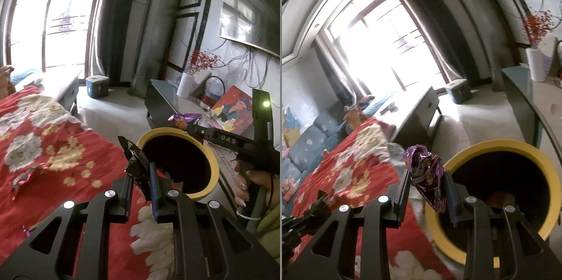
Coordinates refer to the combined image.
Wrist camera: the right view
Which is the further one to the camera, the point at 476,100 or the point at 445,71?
the point at 445,71

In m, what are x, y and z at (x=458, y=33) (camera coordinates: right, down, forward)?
(0.447, -1.366, 1.240)

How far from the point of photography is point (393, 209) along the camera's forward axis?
72mm

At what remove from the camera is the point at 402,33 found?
1.668 metres

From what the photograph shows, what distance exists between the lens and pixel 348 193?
0.289m

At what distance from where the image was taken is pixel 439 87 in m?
2.156

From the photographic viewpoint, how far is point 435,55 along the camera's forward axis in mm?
1770

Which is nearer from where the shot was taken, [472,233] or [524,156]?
[472,233]

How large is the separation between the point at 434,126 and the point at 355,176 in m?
1.101

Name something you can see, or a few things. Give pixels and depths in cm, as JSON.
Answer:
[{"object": "crumpled purple foil wrapper", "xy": [426, 172], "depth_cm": 11.1}]

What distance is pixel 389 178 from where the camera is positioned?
0.269m

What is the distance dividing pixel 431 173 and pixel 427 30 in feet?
5.926

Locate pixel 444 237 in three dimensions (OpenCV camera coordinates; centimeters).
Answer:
(3.7, 17.0, 18.1)

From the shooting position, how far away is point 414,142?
97.3 centimetres

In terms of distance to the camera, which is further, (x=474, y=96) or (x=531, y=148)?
(x=474, y=96)

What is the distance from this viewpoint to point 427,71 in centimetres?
207.2

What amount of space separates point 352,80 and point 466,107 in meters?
2.292

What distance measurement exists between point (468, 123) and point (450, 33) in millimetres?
1179
